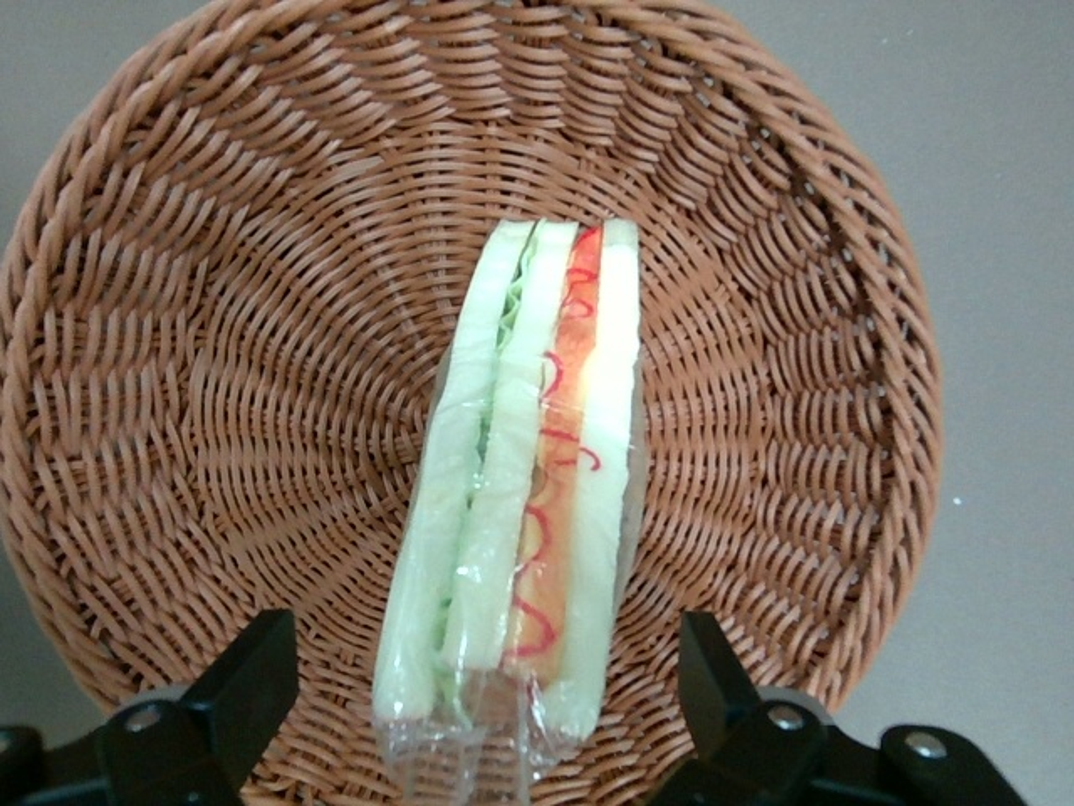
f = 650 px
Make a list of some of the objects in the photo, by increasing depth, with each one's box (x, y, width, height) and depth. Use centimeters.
wrapped sandwich: [373, 220, 271, 583]; 14.2 cm
brown wicker basket: [0, 0, 940, 804]; 23.3 cm

